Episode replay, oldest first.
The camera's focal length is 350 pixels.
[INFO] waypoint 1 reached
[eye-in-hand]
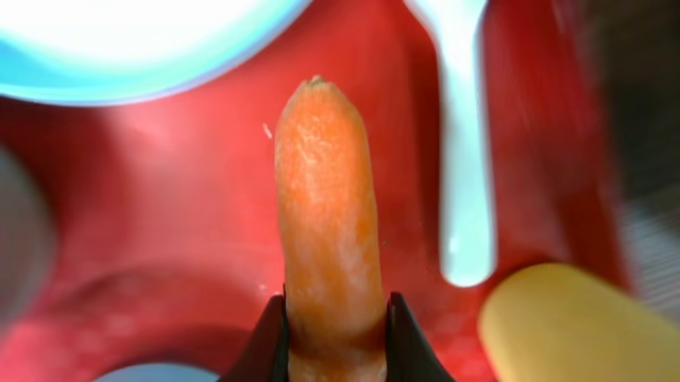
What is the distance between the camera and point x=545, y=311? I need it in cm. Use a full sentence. The depth of point x=545, y=311 is 12.8cm.
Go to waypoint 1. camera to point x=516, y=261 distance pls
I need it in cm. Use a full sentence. From where the picture was taken, point x=516, y=261 is about 15.3cm away.
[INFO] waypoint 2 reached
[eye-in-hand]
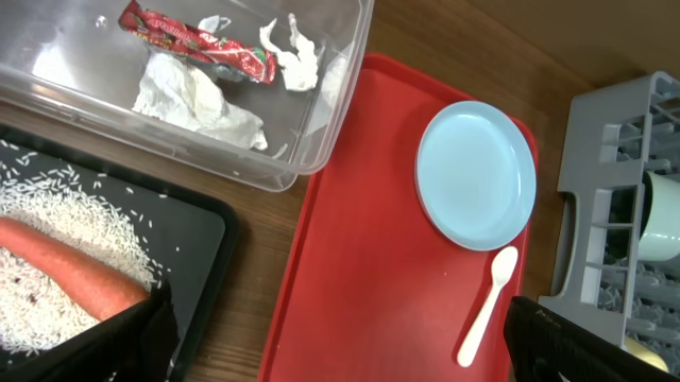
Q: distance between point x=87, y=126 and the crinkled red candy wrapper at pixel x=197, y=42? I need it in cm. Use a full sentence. The 3D distance between point x=87, y=126 and the crinkled red candy wrapper at pixel x=197, y=42 comes to 12.1cm.
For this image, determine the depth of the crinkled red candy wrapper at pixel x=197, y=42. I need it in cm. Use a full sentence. From the viewpoint of this photo, the crinkled red candy wrapper at pixel x=197, y=42 is 30.6cm away.
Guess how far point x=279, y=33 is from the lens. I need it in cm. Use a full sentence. From the lens, point x=279, y=33 is about 35.8cm away.
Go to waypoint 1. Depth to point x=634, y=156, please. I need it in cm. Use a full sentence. Point x=634, y=156 lies at roughly 14.2cm from the camera.
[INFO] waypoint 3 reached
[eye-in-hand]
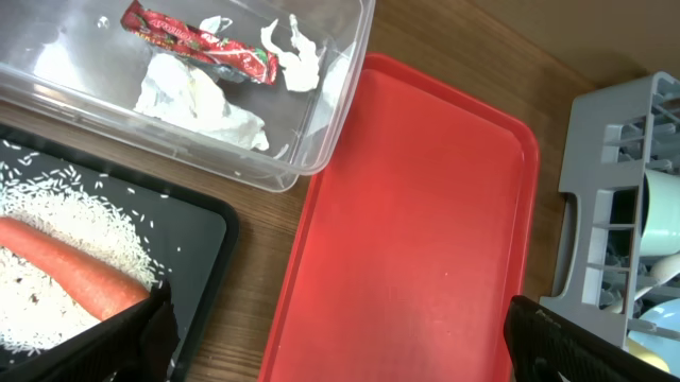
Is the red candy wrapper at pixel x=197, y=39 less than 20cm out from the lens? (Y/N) N
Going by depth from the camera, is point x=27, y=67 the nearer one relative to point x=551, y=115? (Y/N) Y
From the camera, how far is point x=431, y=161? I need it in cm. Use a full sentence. The depth of point x=431, y=161 is 42.0cm.
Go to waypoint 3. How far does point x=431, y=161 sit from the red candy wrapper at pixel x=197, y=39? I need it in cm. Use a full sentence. The estimated distance from point x=431, y=161 to the red candy wrapper at pixel x=197, y=39 is 28.3cm.
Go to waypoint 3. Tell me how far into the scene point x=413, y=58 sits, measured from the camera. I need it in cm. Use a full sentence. The distance from the camera to point x=413, y=58 comes out to 42.9cm.
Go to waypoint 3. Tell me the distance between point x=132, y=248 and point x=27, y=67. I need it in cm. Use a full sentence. The distance from point x=132, y=248 to point x=27, y=67 is 17.5cm.
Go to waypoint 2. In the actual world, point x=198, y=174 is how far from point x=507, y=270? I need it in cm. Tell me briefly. Straight-line distance, point x=198, y=174 to point x=507, y=270: 37.6cm.
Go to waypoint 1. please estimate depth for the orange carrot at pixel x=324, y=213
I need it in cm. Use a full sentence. Looking through the camera, the orange carrot at pixel x=324, y=213 is about 6.8cm away.
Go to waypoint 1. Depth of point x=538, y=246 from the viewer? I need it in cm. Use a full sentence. Point x=538, y=246 appears at a camera distance of 15.1cm.
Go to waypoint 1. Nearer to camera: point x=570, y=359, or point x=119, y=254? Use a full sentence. Comparing how far point x=570, y=359 and point x=119, y=254 are from the camera, the nearer is point x=570, y=359.
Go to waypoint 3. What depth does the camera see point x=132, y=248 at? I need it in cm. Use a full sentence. The estimated depth of point x=132, y=248 from the camera is 30.0cm.
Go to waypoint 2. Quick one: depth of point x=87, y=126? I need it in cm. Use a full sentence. Point x=87, y=126 sits 30.0cm from the camera.
